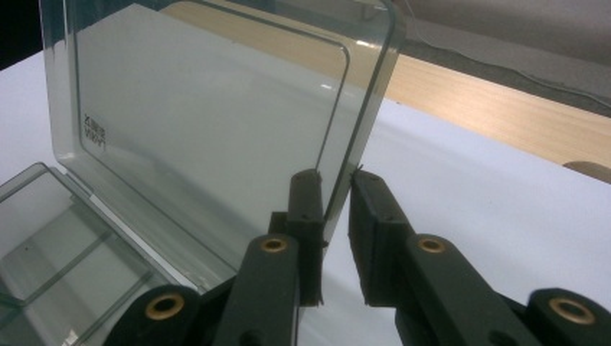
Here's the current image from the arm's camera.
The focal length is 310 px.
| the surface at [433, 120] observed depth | 25.2 centimetres. |
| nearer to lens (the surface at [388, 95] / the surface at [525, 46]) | The surface at [388, 95]. |
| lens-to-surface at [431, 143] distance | 23.8 centimetres. |
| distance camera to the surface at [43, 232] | 21.4 centimetres. |
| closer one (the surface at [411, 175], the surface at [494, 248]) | The surface at [494, 248]. |
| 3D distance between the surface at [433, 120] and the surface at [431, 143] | 2.5 centimetres. |
